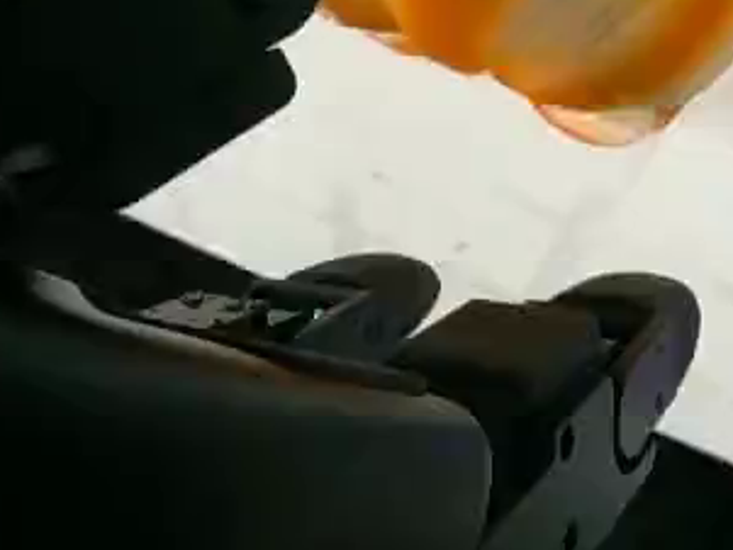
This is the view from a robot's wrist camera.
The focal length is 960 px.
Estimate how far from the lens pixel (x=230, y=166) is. Close to 40.2 centimetres.
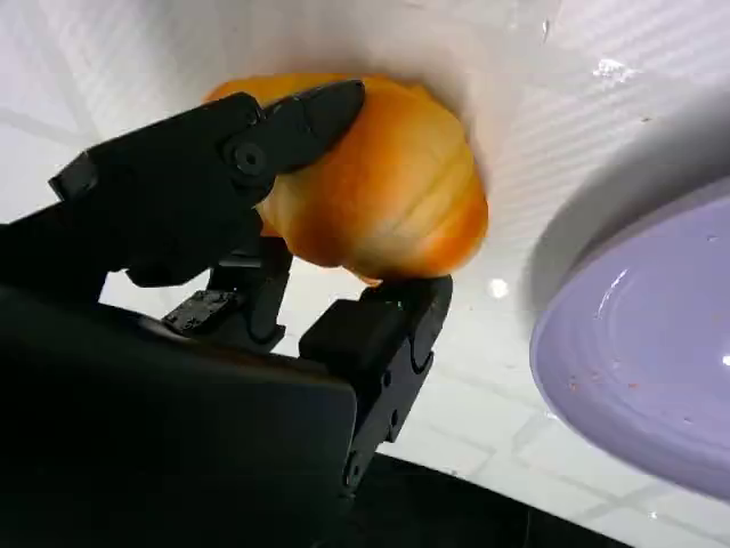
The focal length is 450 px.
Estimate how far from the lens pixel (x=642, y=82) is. Close to 11.5 centimetres.
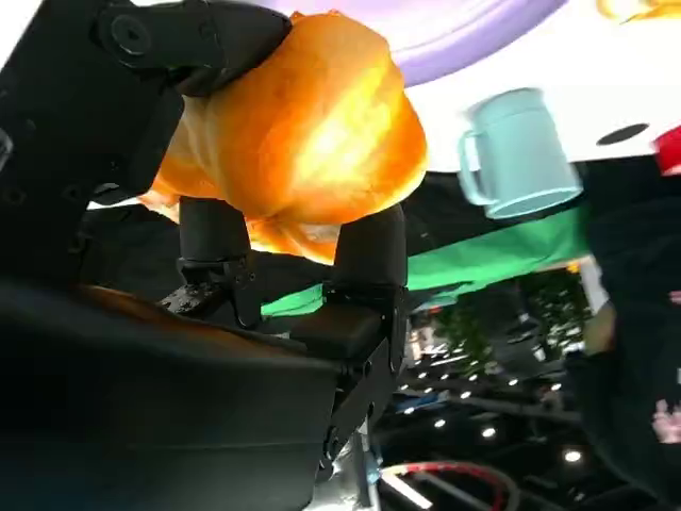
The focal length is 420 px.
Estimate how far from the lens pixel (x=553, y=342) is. Close to 371.1 centimetres.
